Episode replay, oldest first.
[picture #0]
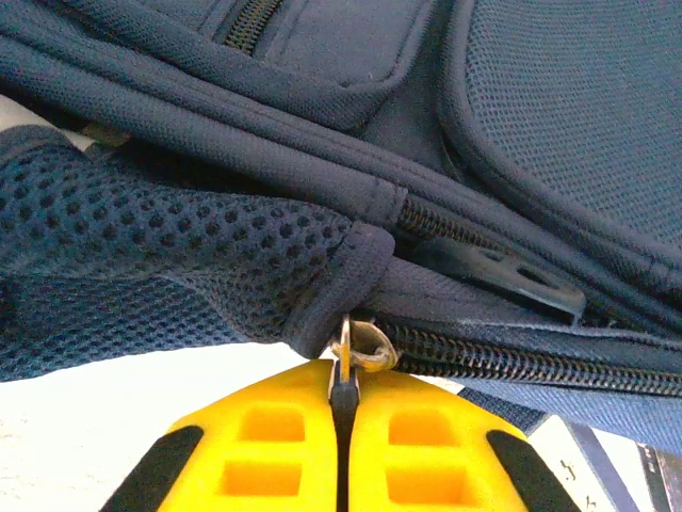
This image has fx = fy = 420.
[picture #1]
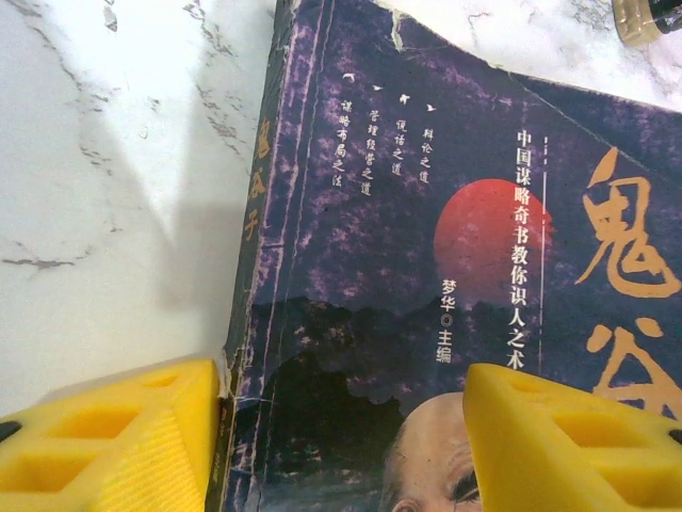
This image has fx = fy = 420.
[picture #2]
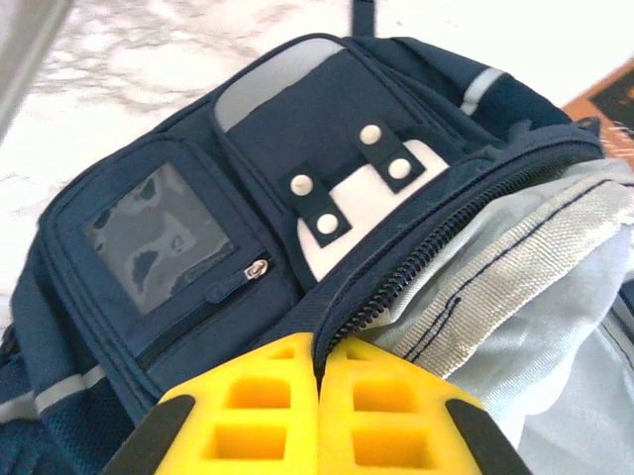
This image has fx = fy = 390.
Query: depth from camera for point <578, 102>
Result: That's 0.356 metres.
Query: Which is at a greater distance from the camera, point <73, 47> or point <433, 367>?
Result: The more distant is point <73, 47>.
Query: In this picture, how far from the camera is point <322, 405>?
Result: That's 0.063 metres.
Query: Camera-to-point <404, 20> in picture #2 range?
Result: Maybe 0.398 metres.
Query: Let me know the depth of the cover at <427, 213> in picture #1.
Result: It's 0.104 metres away.
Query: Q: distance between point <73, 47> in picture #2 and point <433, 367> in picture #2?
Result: I get 0.454 metres.
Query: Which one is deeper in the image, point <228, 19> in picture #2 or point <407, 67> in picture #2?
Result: The farther one is point <228, 19> in picture #2.
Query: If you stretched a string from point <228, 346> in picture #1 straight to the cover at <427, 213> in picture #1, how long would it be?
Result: About 0.057 metres, straight-line.
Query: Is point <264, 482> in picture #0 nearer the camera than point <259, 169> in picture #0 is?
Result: yes
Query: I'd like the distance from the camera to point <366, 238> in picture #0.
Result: 0.082 metres or so.
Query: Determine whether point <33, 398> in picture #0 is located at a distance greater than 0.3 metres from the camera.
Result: no
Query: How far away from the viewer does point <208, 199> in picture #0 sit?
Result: About 0.082 metres from the camera.
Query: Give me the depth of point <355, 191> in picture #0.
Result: 0.091 metres, roughly.
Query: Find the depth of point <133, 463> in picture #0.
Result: It's about 0.151 metres away.
